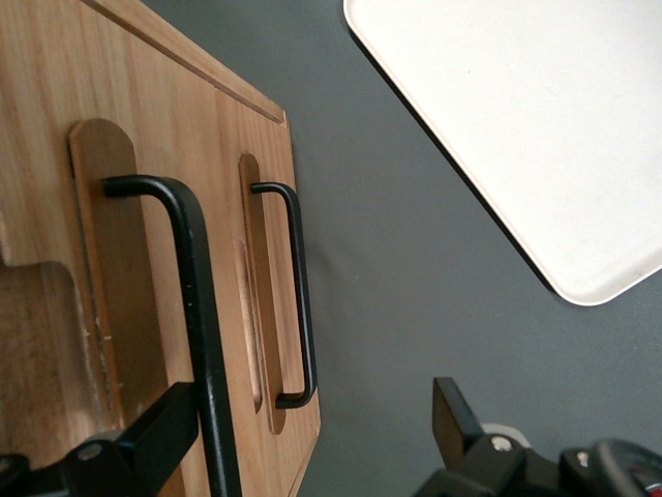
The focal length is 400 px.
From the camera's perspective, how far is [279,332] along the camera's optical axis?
32.2 centimetres

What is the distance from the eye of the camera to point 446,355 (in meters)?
0.41

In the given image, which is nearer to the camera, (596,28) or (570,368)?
(596,28)

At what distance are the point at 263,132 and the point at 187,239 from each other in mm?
209

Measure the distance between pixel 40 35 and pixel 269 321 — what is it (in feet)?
0.73

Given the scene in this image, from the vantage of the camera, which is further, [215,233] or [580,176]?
[580,176]

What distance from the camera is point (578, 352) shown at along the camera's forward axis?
1.272 feet

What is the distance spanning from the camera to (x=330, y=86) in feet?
1.29

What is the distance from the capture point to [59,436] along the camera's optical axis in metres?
0.12

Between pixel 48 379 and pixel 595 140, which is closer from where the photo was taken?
pixel 48 379

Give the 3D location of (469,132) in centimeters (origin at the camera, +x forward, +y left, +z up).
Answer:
(37.6, -12.6, 11.1)

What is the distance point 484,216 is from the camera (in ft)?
1.27

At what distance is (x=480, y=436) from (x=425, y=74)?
1.154 ft

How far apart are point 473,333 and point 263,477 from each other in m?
0.24

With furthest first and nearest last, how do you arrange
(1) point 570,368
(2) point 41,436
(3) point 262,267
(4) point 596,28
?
(1) point 570,368 → (4) point 596,28 → (3) point 262,267 → (2) point 41,436

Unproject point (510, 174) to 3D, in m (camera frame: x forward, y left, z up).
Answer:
(0.375, -0.165, 0.070)

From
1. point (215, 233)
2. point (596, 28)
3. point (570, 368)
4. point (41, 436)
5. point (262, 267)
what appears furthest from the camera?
point (570, 368)

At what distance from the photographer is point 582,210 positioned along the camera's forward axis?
369 mm

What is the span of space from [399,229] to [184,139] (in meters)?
0.25

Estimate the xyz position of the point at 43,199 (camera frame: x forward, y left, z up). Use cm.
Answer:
(12.1, 9.0, 1.5)

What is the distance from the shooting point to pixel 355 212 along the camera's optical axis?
40.8 cm

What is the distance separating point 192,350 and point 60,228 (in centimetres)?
5.9

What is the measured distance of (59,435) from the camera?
0.12 m
